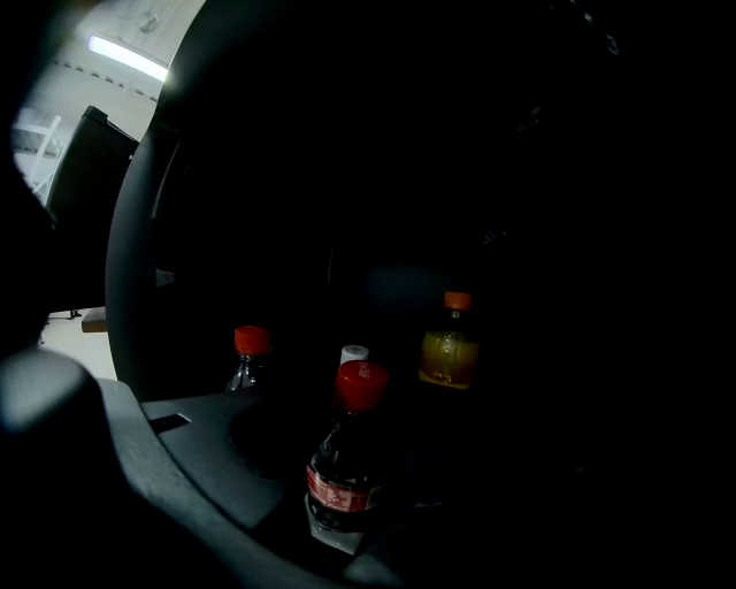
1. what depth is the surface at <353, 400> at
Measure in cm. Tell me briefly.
It's about 7.7 centimeters away.
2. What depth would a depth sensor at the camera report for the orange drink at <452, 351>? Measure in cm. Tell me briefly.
Estimated at 15.1 centimeters.
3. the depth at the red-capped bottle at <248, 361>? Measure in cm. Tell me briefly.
11.6 centimeters.
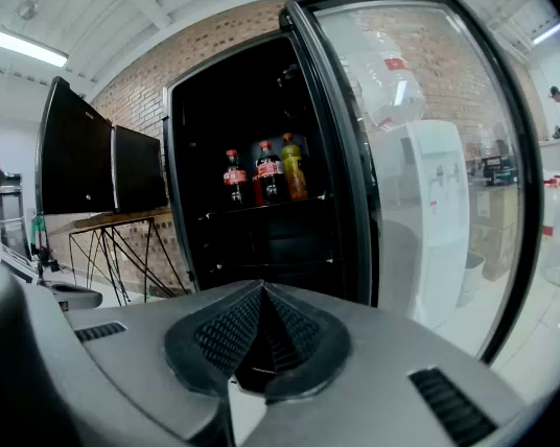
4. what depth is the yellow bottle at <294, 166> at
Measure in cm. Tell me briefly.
It's about 46.1 centimeters away.
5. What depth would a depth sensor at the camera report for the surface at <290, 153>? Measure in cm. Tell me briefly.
Estimated at 45.2 centimeters.
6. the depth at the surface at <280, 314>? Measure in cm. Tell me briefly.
9.8 centimeters.
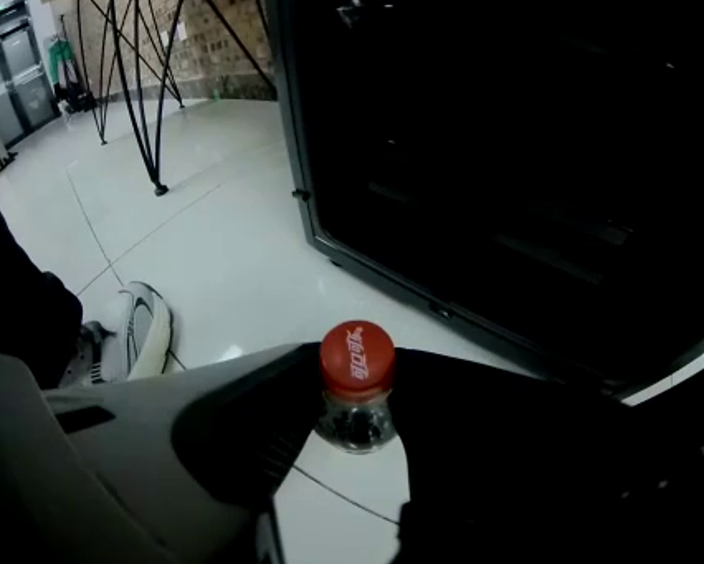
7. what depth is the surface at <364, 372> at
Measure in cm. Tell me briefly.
It's about 9.6 centimeters away.
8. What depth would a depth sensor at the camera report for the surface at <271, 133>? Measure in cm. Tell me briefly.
Estimated at 62.2 centimeters.
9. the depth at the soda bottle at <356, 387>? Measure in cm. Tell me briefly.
9.3 centimeters.
